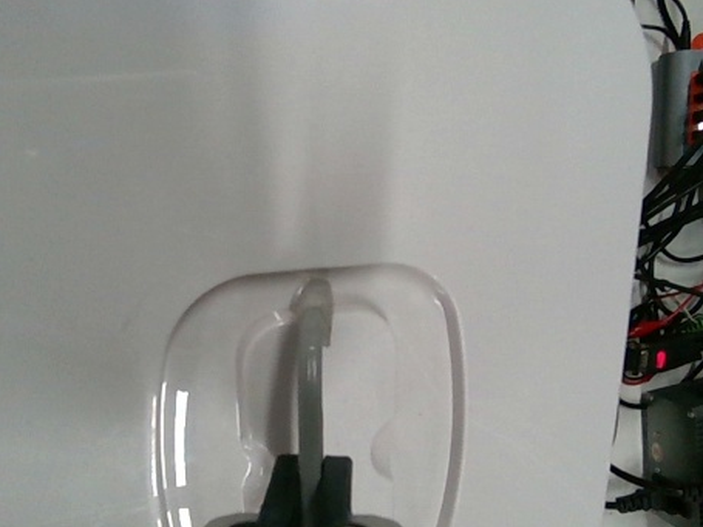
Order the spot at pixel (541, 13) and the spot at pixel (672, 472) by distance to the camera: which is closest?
The spot at pixel (541, 13).
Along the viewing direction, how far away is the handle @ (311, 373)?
About 160 millimeters.
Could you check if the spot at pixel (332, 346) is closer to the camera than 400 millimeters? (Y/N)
Y.
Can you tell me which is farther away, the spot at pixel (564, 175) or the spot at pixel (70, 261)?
The spot at pixel (564, 175).
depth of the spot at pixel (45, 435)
About 165 millimeters.
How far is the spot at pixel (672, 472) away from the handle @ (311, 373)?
About 490 millimeters.
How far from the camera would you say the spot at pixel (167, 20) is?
About 153 millimeters.
